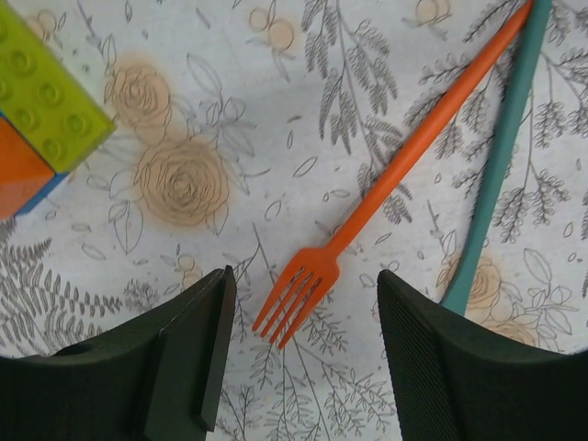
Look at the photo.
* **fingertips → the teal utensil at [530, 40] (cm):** 13
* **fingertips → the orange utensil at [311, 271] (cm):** 4
